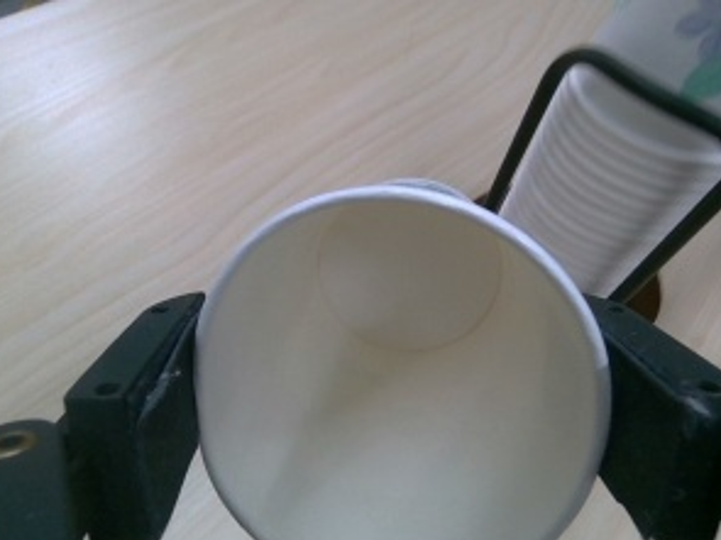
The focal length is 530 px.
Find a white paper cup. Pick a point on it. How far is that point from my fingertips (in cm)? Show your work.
Where the fingertips would meet: at (375, 328), depth ≈ 11.4 cm
White paper cup: at (404, 387), depth ≈ 12.7 cm
Ahead = object depth - fingertip depth = 12.7 - 11.4 = 1.3 cm
Right of the fingertips ≈ 0.8 cm
Down from the fingertips ≈ 1.5 cm
Straight-line distance = √(ahead² + right² + down²) = √(1.3² + 0.8² + 1.5²) = 2.1 cm
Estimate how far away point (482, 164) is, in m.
0.321
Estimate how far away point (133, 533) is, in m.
0.071
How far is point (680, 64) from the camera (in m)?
0.153
